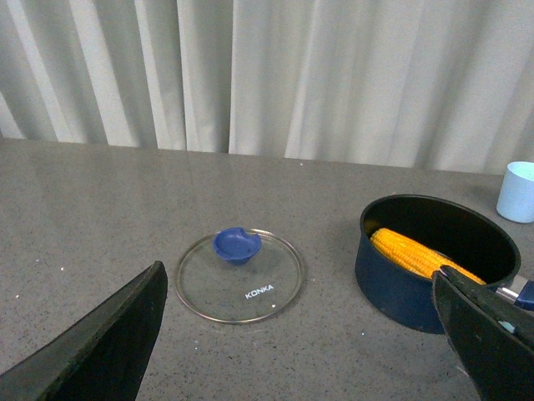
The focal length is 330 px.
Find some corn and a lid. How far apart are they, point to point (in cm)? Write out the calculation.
Corn: at (399, 248), depth ≈ 40.4 cm
Lid: at (223, 291), depth ≈ 41.5 cm
Gap across the image ≈ 22.2 cm
Depth gap = 41.5 - 40.4 = 1.1 cm
Total distance = sqrt(gap across the image^2 + depth gap^2) = sqrt(22.2^2 + 1.1^2) = 22.2 cm
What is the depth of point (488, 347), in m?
0.078
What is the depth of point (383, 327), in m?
0.374
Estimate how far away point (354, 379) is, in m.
0.323
